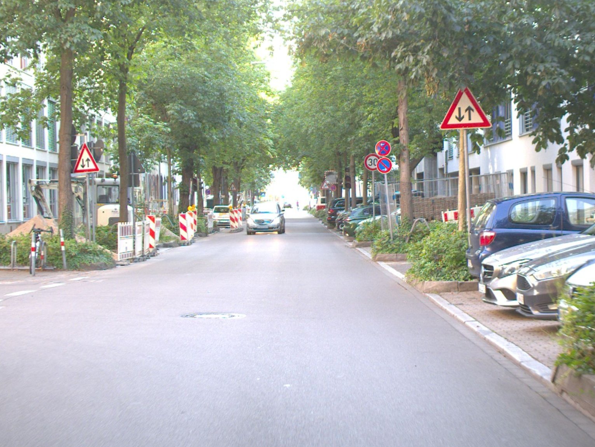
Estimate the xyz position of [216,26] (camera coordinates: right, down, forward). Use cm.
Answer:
(-240, -575, 3928)

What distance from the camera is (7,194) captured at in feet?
173

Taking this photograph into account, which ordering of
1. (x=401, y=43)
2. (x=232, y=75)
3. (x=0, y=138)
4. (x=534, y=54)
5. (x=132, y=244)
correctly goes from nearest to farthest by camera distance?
(x=534, y=54)
(x=401, y=43)
(x=132, y=244)
(x=0, y=138)
(x=232, y=75)

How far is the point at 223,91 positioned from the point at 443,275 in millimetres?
36398

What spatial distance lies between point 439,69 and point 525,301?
24.3 ft

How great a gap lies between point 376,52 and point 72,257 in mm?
11958

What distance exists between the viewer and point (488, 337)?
14989 mm

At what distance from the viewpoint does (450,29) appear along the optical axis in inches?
810

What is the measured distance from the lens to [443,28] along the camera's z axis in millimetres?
20455

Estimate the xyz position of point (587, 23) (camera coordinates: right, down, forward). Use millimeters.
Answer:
(4631, -3172, 21250)

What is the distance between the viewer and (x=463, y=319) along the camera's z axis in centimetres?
1711

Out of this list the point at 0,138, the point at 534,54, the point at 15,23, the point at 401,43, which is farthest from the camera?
the point at 0,138

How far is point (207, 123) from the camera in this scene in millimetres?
56603

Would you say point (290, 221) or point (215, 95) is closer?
point (215, 95)

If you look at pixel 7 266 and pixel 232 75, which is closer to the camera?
pixel 7 266

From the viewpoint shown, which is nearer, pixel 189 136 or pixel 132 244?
pixel 132 244

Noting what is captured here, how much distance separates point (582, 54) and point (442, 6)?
2566mm

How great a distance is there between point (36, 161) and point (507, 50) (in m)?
38.5

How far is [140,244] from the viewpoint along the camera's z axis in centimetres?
3637

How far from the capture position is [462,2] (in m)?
20.3

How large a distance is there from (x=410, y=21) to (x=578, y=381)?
11.9 meters

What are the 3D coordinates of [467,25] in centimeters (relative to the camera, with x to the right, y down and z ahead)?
(262, -304, 2053)

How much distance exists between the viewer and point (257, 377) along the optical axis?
1120 cm
